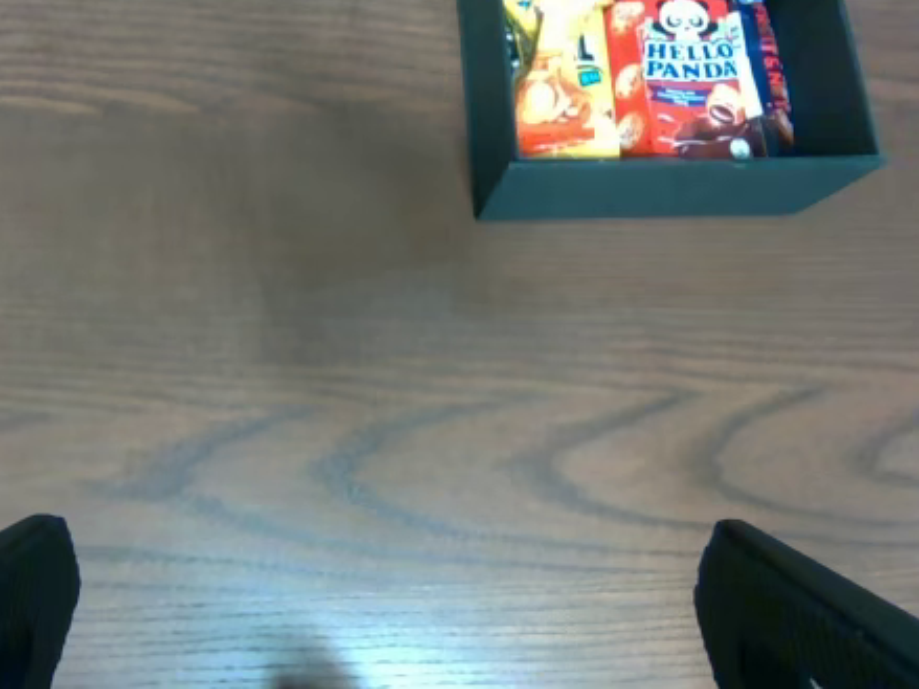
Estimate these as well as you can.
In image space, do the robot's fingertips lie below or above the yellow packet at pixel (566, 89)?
The robot's fingertips appear below the yellow packet at pixel (566, 89) in the 2D image.
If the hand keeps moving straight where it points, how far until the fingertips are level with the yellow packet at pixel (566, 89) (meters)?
About 0.330 meters along the axis.
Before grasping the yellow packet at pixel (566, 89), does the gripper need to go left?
no
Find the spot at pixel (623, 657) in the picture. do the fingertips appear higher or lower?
In the picture, the fingertips appear higher than the spot at pixel (623, 657).
